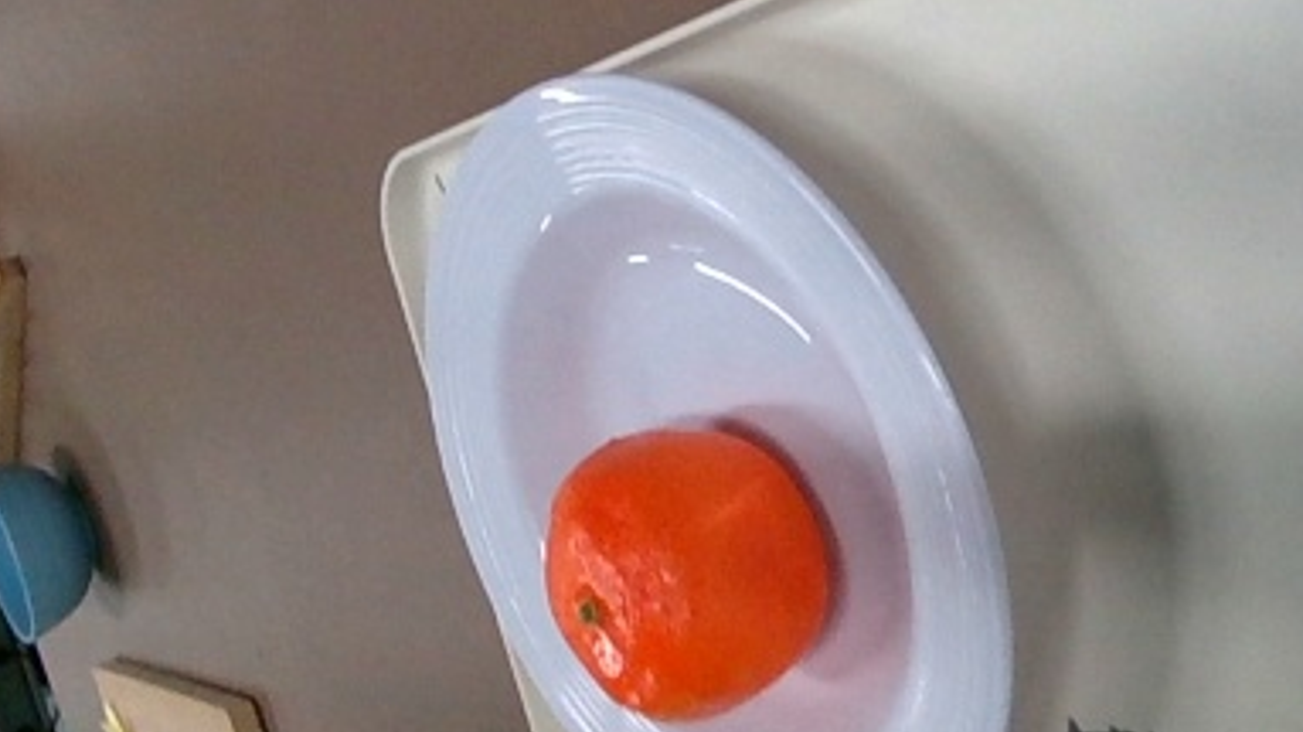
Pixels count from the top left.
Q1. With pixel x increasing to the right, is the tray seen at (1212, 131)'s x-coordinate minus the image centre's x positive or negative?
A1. positive

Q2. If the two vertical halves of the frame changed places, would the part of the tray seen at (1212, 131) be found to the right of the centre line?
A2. no

